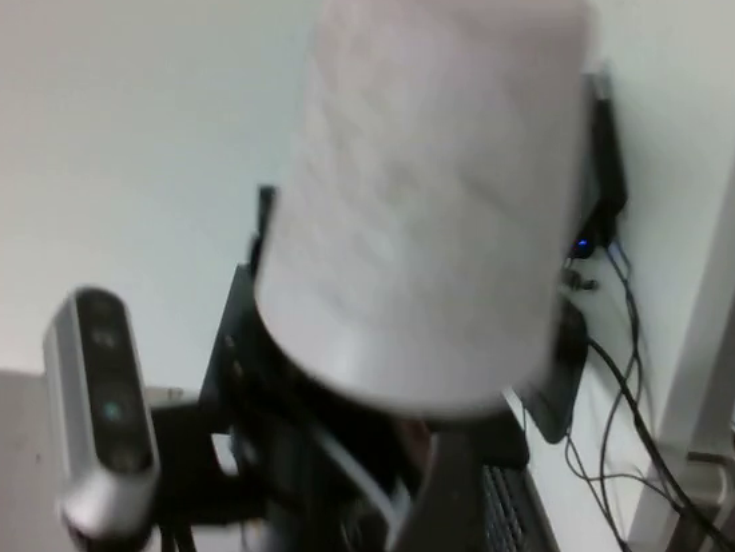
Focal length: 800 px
(1) Give the depth of the spot at pixel x=289, y=124 relative to the camera.
A) 174 centimetres B) 111 centimetres
Solution: B
(2) Give the depth of the spot at pixel x=166, y=349 relative to the camera.
A) 119 centimetres B) 166 centimetres
Solution: A
(3) Give the depth of the spot at pixel x=183, y=96 relative to the camera.
A) 108 centimetres B) 42 centimetres C) 68 centimetres D) 26 centimetres
Solution: A
(4) Give the depth of the spot at pixel x=68, y=15 relative to the camera.
A) 103 centimetres B) 59 centimetres
Solution: A
